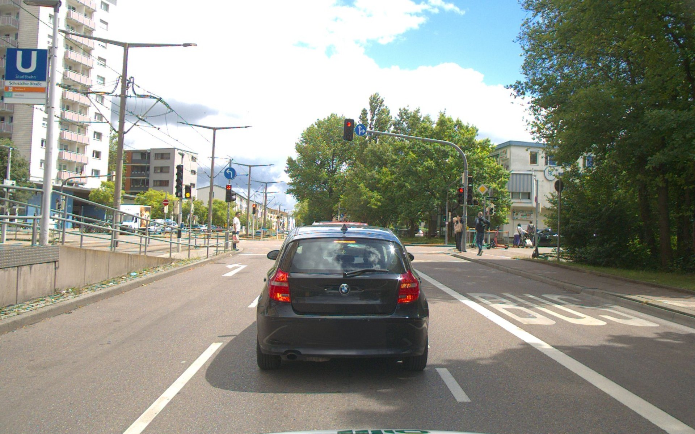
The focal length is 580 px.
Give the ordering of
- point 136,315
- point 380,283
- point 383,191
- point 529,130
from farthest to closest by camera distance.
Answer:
point 383,191 → point 529,130 → point 136,315 → point 380,283

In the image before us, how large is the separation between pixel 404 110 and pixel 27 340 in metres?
67.2

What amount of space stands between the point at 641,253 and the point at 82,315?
18288 mm

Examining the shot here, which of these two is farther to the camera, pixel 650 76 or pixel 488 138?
pixel 488 138

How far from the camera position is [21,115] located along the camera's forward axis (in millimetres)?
79441

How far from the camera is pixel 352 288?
17.3ft

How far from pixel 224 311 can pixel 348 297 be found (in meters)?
4.94

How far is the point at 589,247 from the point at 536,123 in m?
5.35

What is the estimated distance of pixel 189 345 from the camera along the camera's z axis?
6.97 meters

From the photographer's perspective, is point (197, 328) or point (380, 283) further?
point (197, 328)

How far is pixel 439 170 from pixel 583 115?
43720mm

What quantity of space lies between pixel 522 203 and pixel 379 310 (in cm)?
5974

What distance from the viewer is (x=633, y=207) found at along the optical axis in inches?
913

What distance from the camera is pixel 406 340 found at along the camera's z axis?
532 centimetres

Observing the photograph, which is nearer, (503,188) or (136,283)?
(136,283)

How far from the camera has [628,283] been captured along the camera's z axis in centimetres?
1414

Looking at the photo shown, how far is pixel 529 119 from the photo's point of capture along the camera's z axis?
931 inches

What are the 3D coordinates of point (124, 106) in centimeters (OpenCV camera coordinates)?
(-1113, -497, 2844)

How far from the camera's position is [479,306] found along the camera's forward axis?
10.6 meters

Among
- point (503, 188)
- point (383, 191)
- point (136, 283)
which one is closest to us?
point (136, 283)

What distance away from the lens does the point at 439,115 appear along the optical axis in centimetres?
7135

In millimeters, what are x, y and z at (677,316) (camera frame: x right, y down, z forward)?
(5309, 1610, 9576)

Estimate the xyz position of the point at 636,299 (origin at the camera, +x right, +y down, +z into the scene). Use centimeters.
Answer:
(537, 156, 1110)
